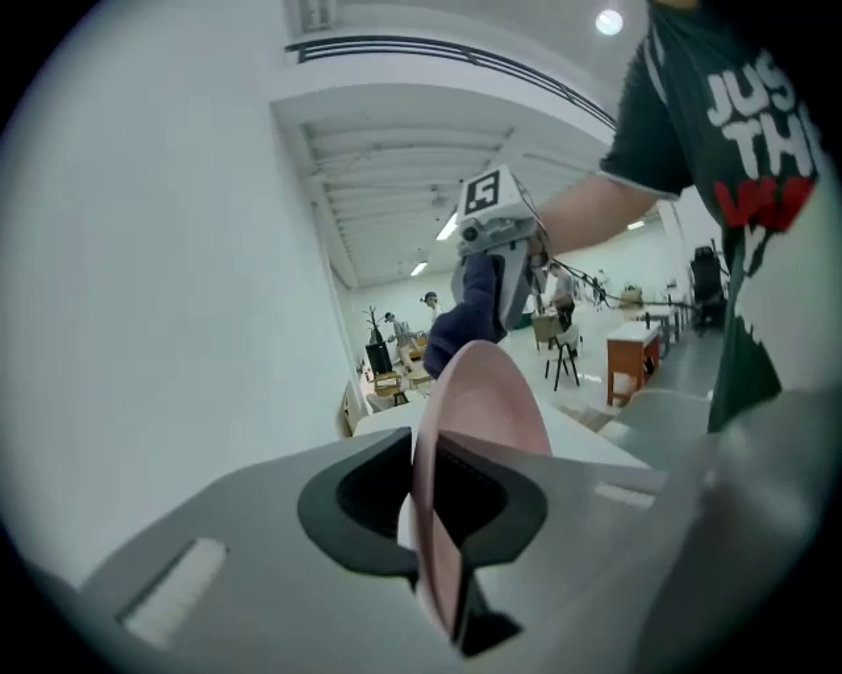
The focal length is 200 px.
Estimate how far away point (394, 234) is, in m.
3.162
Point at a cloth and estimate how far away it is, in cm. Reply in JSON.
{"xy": [471, 319], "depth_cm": 17.3}
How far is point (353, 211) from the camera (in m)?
2.206
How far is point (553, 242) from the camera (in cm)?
21.6
